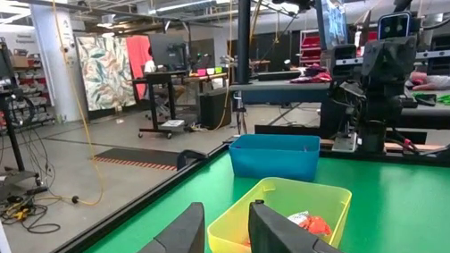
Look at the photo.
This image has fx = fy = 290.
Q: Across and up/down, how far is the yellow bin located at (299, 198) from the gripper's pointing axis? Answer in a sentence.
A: The alignment correction needed for the yellow bin located at (299, 198) in gripper coordinates is 13.6 centimeters to the right and 14.0 centimeters down.
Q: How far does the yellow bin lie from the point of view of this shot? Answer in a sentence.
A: As far as I can tell, the yellow bin is 43.0 centimeters from the camera.
